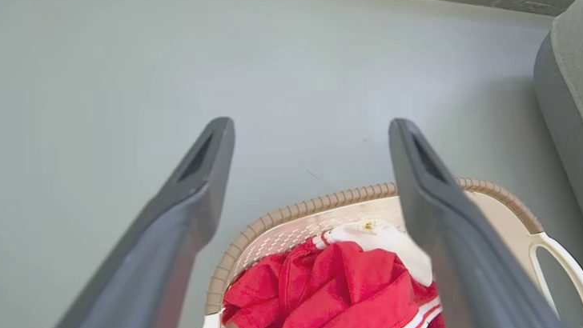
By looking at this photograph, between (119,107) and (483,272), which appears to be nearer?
(483,272)

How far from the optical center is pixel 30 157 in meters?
0.364

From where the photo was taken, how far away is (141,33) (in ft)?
1.430

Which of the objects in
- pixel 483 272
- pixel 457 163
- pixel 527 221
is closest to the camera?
pixel 483 272

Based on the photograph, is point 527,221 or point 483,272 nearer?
point 483,272

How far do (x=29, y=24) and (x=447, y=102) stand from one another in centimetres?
51.6

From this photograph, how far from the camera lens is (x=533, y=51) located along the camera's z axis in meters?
0.620

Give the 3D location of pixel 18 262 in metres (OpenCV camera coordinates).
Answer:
(-0.229, 0.082, 0.337)

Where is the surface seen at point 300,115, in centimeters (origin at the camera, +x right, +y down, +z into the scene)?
(1.1, -5.8, 45.8)

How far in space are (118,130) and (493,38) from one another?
56.9 cm

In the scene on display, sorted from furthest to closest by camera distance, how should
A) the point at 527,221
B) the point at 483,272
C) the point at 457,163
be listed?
the point at 457,163 → the point at 527,221 → the point at 483,272

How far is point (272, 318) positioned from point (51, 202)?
0.221 metres

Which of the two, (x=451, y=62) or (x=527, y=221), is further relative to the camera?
(x=451, y=62)

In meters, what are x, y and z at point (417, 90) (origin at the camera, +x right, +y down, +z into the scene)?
(0.171, -0.099, 0.520)

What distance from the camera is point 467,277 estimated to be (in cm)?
6.5

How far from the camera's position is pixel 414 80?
524mm

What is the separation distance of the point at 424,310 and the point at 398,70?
30.4 cm

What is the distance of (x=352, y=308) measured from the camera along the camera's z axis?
33.1 centimetres

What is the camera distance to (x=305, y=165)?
0.438 metres

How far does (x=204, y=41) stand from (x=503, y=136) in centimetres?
41.9

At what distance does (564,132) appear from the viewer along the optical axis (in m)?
0.484

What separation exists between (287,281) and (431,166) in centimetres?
29.1

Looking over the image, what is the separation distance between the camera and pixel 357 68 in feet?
1.655
